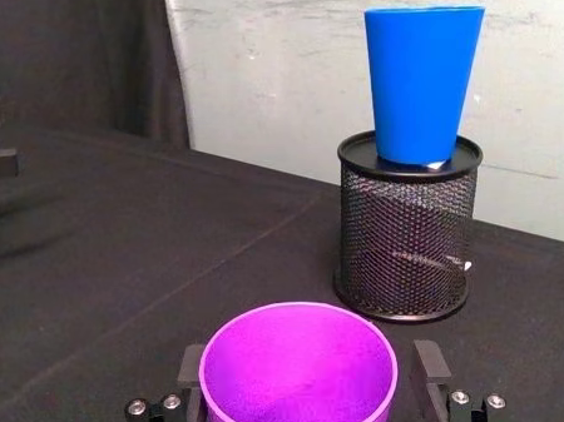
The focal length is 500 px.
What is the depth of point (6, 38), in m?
0.792
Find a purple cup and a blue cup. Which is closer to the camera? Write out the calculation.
Purple cup: pixel (298, 375), depth ≈ 19.4 cm
Blue cup: pixel (421, 48), depth ≈ 24.9 cm
Depths: 19.4 < 24.9
Closer to the camera: purple cup
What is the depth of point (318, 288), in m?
0.342
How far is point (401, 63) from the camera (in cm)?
25.7
